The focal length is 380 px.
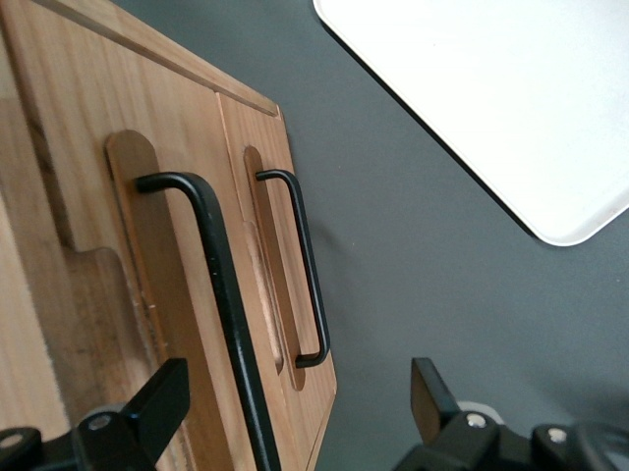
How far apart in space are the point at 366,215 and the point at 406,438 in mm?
280

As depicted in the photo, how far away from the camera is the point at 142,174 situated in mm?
173

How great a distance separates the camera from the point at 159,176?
0.17m

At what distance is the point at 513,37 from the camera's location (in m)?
0.36

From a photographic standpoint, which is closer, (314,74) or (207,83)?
(207,83)

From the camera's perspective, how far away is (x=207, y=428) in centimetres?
18.5

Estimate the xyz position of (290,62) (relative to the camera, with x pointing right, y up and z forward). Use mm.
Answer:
(-31, 190, 412)

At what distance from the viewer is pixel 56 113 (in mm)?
135

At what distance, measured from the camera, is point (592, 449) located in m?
0.08

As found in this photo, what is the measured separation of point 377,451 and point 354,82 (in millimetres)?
443

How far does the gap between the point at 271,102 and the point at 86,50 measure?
0.25m

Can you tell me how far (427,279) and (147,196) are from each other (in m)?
0.33

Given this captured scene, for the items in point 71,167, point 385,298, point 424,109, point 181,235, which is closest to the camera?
point 71,167

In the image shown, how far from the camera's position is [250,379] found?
17.5 centimetres

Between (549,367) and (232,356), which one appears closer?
(232,356)

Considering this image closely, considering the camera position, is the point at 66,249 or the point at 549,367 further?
the point at 549,367

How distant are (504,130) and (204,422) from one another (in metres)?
0.37

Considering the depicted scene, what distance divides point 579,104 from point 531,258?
0.16 m

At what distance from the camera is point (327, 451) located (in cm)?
48.8

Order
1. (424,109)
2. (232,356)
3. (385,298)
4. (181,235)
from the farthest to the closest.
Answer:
(385,298)
(424,109)
(181,235)
(232,356)

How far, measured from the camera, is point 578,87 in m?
0.36

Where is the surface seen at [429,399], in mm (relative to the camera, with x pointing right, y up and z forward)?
(32, -48, 110)

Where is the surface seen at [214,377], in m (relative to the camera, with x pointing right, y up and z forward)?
(-0.055, -0.074, 0.198)
